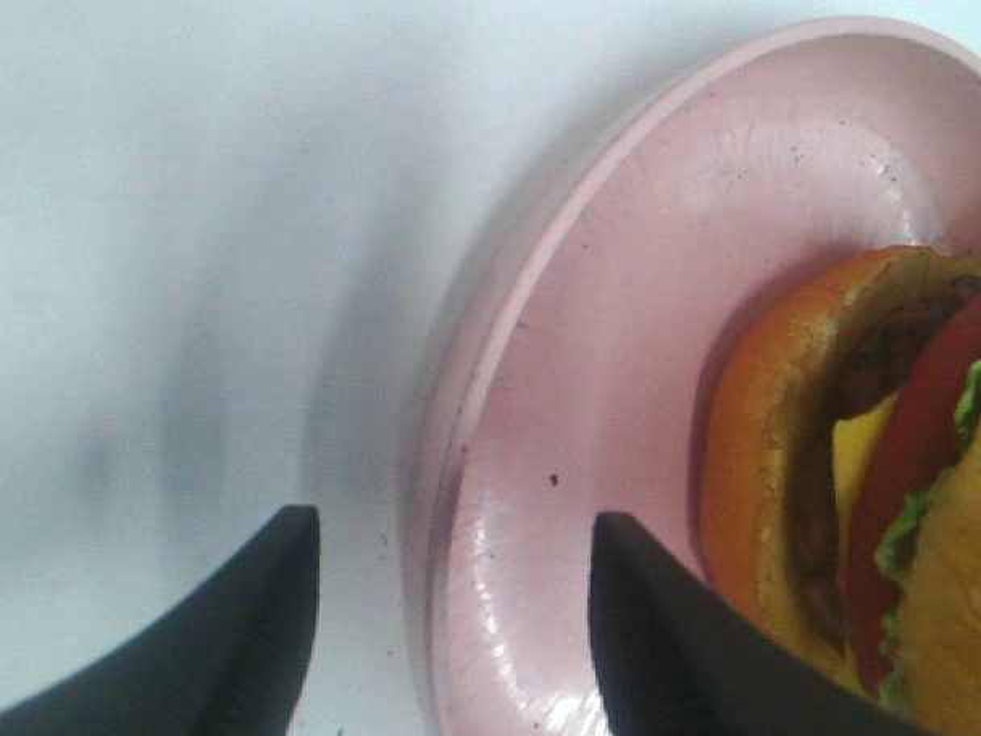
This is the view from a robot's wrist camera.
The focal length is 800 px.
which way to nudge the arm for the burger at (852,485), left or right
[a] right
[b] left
a
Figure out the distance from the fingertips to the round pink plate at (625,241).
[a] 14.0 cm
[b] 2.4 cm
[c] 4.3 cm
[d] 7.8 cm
d
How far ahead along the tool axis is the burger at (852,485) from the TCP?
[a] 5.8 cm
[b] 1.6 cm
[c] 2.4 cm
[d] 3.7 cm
d
